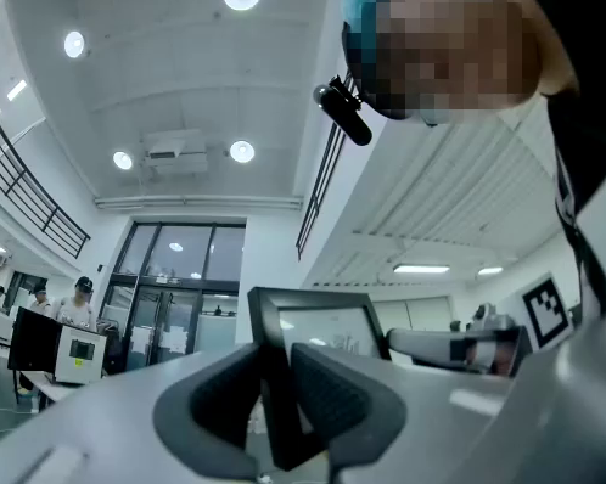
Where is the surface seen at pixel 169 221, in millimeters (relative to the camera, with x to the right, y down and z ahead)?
(-3819, -633, 4458)

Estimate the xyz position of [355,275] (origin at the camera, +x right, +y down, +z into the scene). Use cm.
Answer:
(110.4, 68.3, 375.4)

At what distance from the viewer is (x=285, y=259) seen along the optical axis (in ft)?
14.083

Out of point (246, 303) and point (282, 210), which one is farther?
point (282, 210)

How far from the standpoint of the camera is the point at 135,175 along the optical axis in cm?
389.6

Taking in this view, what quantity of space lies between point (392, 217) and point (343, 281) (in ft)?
7.110

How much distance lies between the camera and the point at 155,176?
4.195m

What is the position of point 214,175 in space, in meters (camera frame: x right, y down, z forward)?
(-2.504, -1.970, 4.784)

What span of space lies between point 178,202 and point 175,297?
2.548 meters

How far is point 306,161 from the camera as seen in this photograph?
407.9 cm

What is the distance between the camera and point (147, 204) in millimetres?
4034

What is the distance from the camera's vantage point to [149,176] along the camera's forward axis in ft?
13.513

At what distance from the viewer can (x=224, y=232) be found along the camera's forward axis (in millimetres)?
4737

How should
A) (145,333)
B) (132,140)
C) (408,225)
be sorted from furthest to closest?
(132,140)
(145,333)
(408,225)

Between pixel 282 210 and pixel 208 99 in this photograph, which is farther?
pixel 282 210

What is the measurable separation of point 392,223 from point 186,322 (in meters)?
4.243

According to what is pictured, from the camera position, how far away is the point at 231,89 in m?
3.189

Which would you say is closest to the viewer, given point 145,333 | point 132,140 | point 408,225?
point 408,225

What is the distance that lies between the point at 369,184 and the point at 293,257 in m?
3.123

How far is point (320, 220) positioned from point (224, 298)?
2879 millimetres

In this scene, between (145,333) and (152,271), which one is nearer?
(145,333)

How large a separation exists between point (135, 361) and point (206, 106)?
5940 mm

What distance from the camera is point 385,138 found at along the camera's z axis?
44.18 inches
